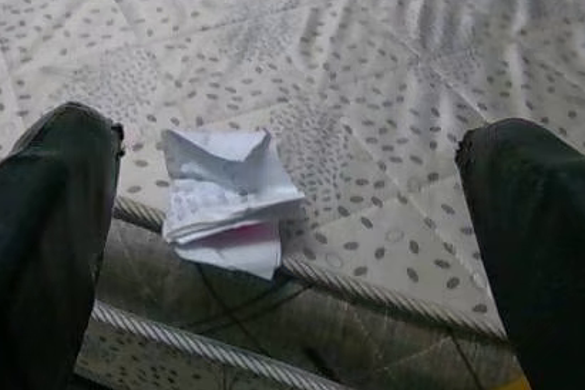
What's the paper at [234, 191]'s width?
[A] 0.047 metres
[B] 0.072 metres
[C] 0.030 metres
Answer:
B
